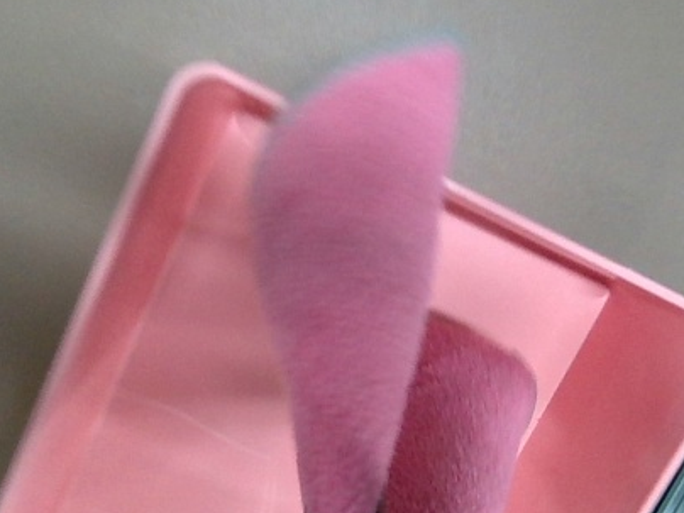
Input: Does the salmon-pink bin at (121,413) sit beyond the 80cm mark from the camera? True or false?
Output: False
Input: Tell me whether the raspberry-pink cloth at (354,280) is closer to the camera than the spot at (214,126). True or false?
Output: True
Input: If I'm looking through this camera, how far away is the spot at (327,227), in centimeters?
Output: Somewhere near 18.0cm.
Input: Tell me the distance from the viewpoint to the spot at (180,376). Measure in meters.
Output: Maybe 0.344m.
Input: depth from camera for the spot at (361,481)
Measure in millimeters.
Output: It's roughly 134mm from the lens.
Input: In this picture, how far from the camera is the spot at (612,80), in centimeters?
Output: The depth is 32.4cm.
